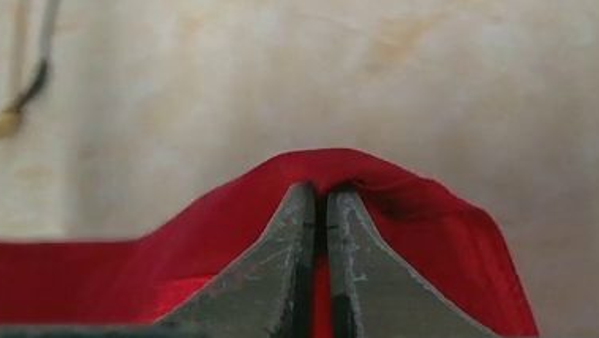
Work out how far the surface at 484,37 is from the camera's viewpoint. I need it in mm. Roughly is fine. Write numbers in words. -> three hundred ninety-one millimetres
Taking depth into account, what's the distance between the surface at 0,76 and the surface at 357,57? I need it in mm. Roughly is fine. Write numbers in words. -> four hundred fifty-four millimetres
What's the range from the camera to the surface at 160,2? I need it in mm. Roughly is fine. Write numbers in words. -> five hundred seventy-eight millimetres
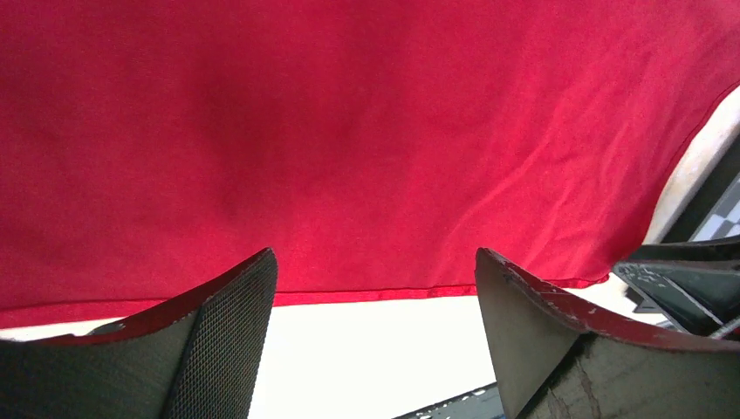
Work out how far the surface at 410,265 is from the camera's viewpoint. I need it in mm. Roughly is fine. Write numbers in words. -> two hundred thirty-five millimetres
Taking depth into account, what's the distance between the surface at 48,265 and the surface at 29,100? I need it in mm. Roughly is fine. Write numbers in words. -> sixty-three millimetres
What's the range from the camera to the surface at 29,100? I need it in mm. Roughly is fine. Write numbers in words. -> one hundred nineteen millimetres
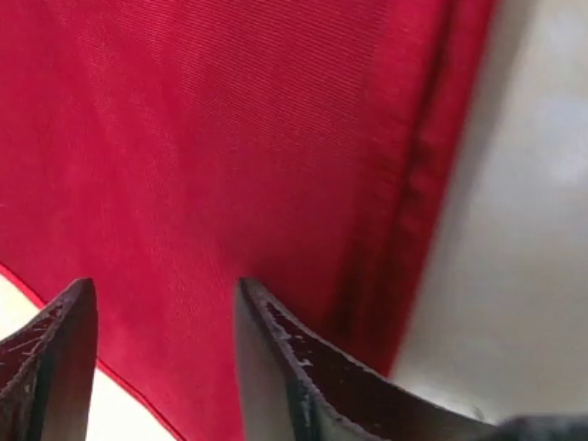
Work out how far the surface at 410,336 is from the camera's viewpoint. I need it in mm. Roughly is fine. Write numbers in words. -> one hundred twenty-four millimetres
Taking depth into account, what's the distance between the surface at 410,336 and the surface at 155,290? I need it in mm. Roughly is fine. Write numbers in words. -> eighty-one millimetres
What's the range from the camera to the surface at 155,290? I need it in mm. Roughly is fine. Write numbers in words. -> one hundred seventy-six millimetres
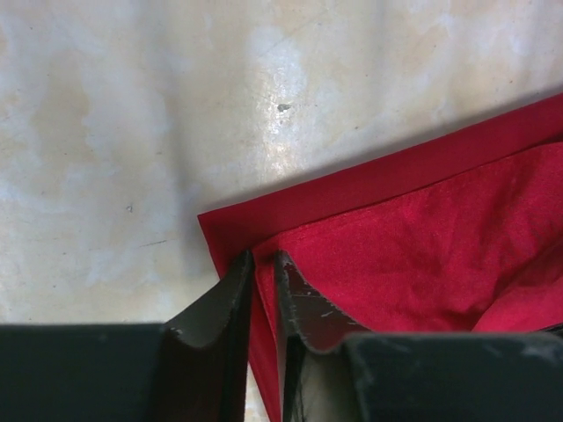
Work out how far the surface at 303,156 is from the camera's viewpoint. I need it in mm. Roughly is fine. Write numbers in words. -> one hundred forty-six millimetres
Taking depth into account, what's the distance between the surface at 182,104 and the surface at 303,156? I need it in mm. Roughly is fine. Write numbers in words. -> forty-nine millimetres
What's the range from the camera to the surface at 358,146? I need it in mm. Roughly is fine. Write numbers in words. -> one hundred fifty-four millimetres
